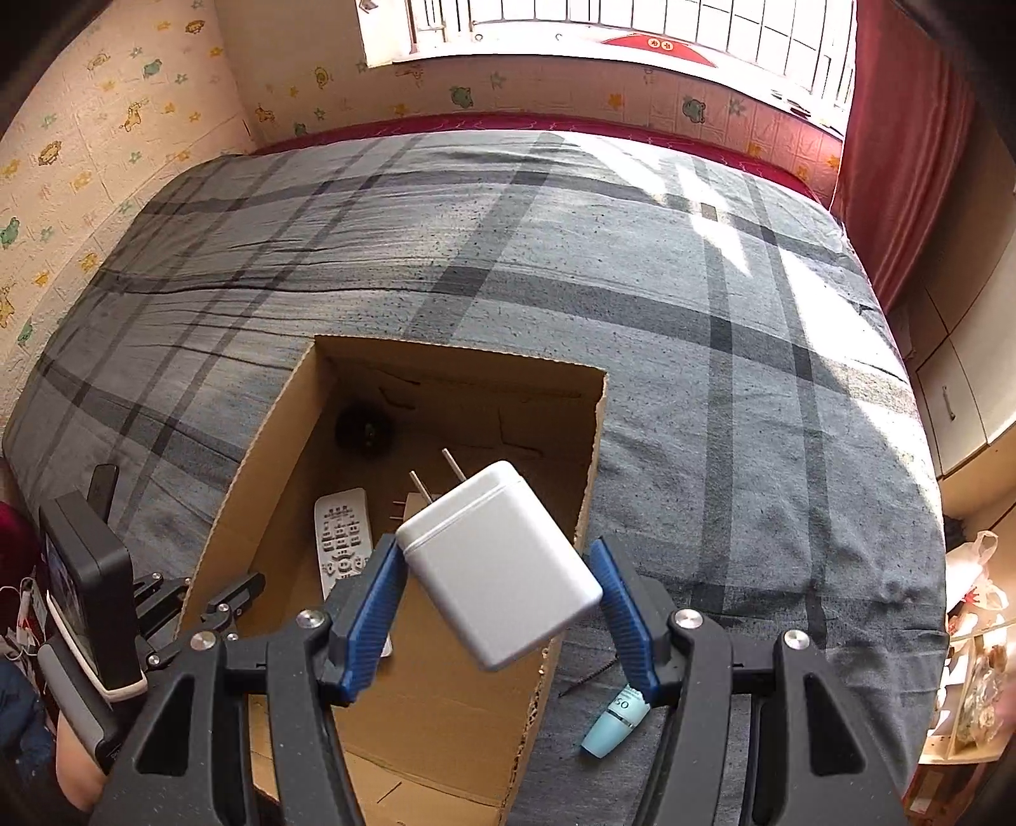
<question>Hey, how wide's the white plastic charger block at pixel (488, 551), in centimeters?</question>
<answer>4.0 cm</answer>
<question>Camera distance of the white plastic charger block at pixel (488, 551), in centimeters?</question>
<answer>10.2 cm</answer>
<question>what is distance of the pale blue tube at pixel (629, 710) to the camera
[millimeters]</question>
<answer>210 mm</answer>
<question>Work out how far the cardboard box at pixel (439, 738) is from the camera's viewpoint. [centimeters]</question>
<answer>22.1 cm</answer>
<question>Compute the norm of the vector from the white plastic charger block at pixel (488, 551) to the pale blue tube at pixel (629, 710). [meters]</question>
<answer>0.207 m</answer>
